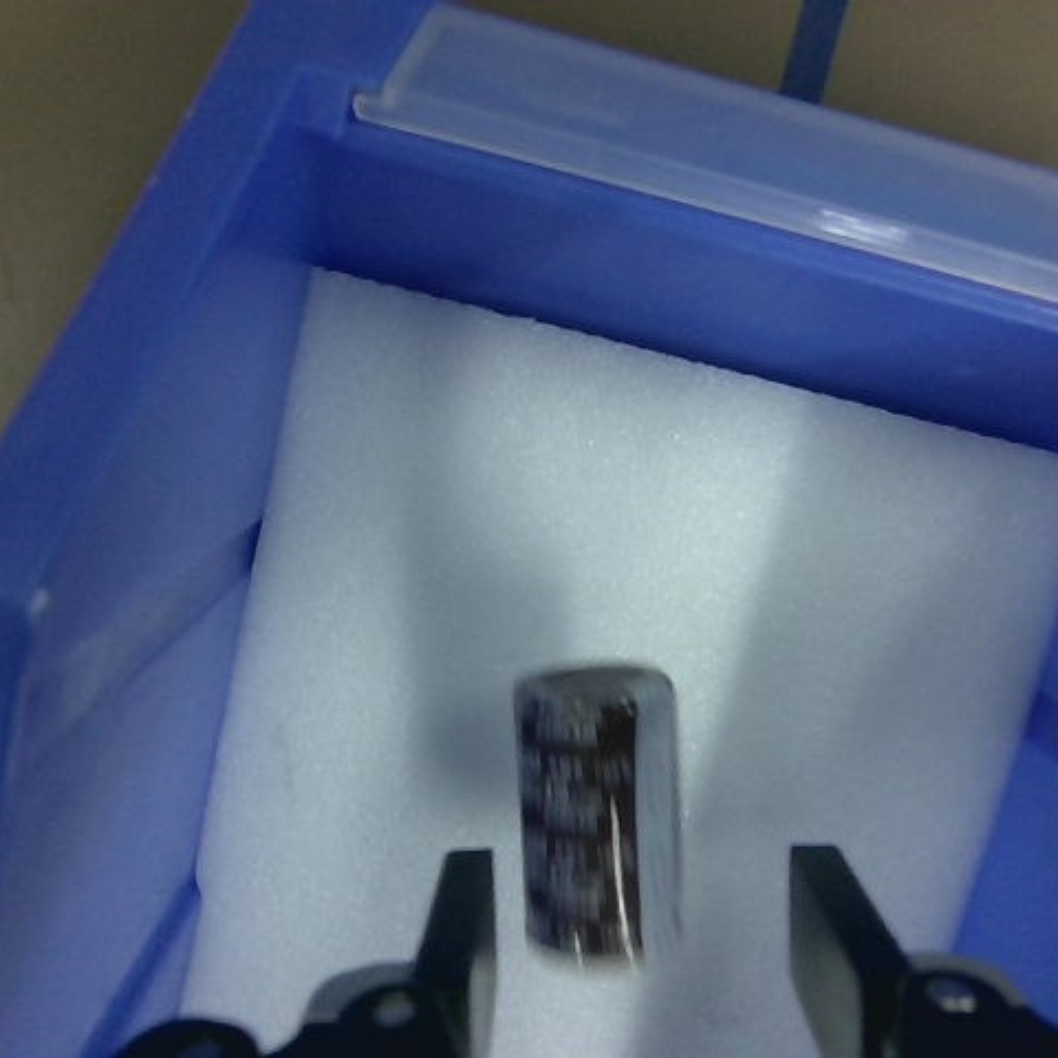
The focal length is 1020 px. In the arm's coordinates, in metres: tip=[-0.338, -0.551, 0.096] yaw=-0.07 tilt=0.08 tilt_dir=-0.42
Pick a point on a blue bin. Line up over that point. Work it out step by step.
Blue bin: at (973, 292)
Going straight down, the gripper lands at: (622, 838)
Error right in the picture ≈ 0.062 m
Error up in the picture ≈ 0.097 m
Picture right, in the arm's axes = (cos(yaw), sin(yaw)) = (cos(-0.07), sin(-0.07)) = (0.998, -0.070)
Picture up, in the arm's axes = (-sin(yaw), cos(yaw)) = (0.070, 0.998)
Move = error right * picture right + error up * picture up = 0.062 * (0.998, -0.070) + 0.097 * (0.070, 0.998) = (0.069, 0.092) m
Goal = tip + move = (-0.338, -0.551) + (0.069, 0.092) = (-0.269, -0.459) m
Distance to move = sqrt(0.069^2 + 0.092^2) = 0.115 m
Lined up before moving (within 0.02 m)? 0.115 >= 0.02, so no
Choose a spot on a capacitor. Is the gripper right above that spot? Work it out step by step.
Capacitor: at (596, 728)
Going straight down, the gripper lands at: (622, 838)
Error right in the picture ≈ -0.004 m
Error up in the picture ≈ 0.021 m
Picture right, in the arm's axes = (cos(yaw), sin(yaw)) = (cos(-0.07), sin(-0.07)) = (0.998, -0.070)
Picture up, in the arm's axes = (-sin(yaw), cos(yaw)) = (0.070, 0.998)
Move = error right * picture right + error up * picture up = -0.004 * (0.998, -0.070) + 0.021 * (0.070, 0.998) = (-0.003, 0.021) m
Goal = tip + move = (-0.338, -0.551) + (-0.003, 0.021) = (-0.341, -0.530) m
Distance to move = sqrt((-0.003)^2 + 0.021^2) = 0.021 m
Lined up (within 0.02 m)? 0.021 >= 0.02, so no
